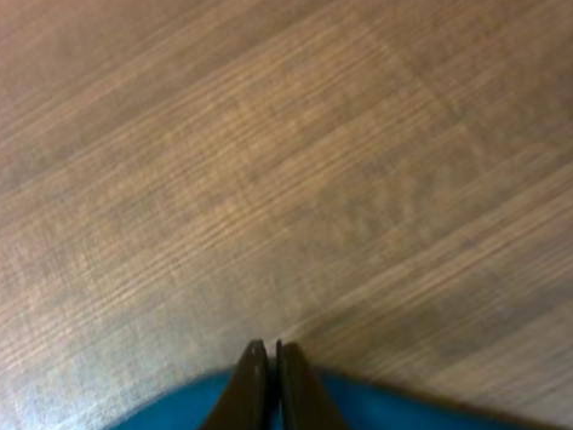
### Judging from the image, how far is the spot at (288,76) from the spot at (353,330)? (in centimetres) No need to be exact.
8

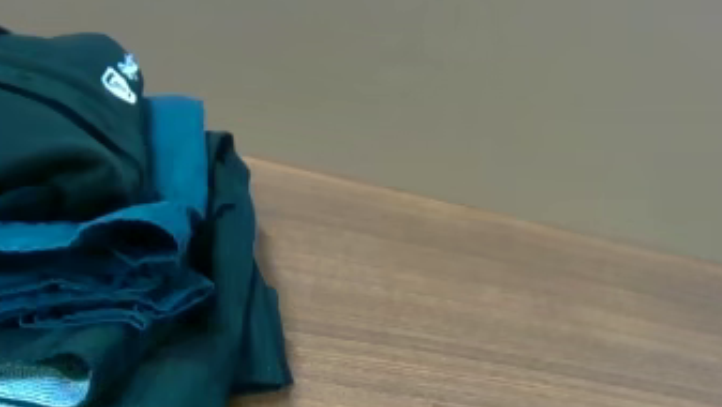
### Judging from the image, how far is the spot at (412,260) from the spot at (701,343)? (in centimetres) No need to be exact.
23

